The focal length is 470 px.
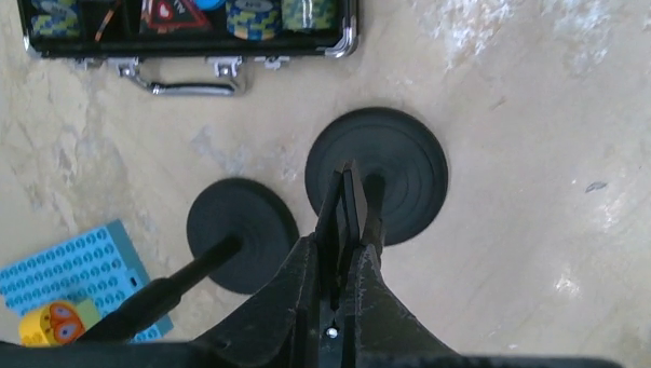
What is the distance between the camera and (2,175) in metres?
0.531

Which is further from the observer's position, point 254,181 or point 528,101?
point 254,181

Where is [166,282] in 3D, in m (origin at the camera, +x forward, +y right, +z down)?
(0.333, -0.109, 0.068)

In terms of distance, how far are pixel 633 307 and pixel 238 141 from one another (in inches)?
13.42

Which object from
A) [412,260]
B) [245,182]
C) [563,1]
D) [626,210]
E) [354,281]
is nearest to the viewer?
[354,281]

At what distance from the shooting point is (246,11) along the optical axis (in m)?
0.332

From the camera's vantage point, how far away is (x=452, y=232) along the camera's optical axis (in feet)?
1.194

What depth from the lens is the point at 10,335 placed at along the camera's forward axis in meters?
0.608

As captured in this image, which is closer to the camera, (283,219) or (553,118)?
(553,118)

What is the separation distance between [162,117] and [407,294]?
0.887 ft

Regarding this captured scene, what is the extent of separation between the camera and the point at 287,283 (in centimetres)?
10.3

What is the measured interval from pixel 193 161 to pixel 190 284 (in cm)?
12.6

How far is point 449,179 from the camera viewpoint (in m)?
0.353

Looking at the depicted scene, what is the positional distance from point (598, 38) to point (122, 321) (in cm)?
35.4

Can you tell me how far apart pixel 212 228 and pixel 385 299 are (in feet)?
1.155

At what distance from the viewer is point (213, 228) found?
1.395 feet

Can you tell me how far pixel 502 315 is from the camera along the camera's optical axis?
368 millimetres

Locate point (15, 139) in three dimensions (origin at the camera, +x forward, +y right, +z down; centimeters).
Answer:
(50.8, -32.4, -4.7)

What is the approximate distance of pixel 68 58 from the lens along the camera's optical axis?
0.408 m

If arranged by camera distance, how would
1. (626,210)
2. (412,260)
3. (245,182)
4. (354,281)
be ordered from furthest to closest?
(245,182) > (412,260) > (626,210) > (354,281)

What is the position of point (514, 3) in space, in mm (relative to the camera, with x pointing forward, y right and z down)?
(303, 129, -123)

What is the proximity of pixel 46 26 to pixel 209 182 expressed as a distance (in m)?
0.185

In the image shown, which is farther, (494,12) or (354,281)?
(494,12)
